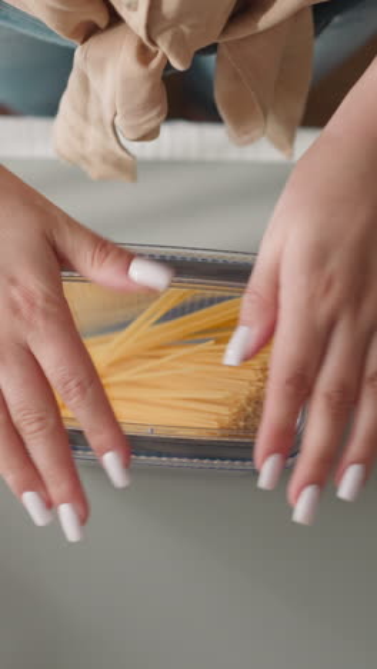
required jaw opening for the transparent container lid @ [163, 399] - 11.2cm
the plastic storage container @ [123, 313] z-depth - 56.5cm
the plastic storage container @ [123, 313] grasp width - 11.0cm
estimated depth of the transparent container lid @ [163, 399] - 54.0cm
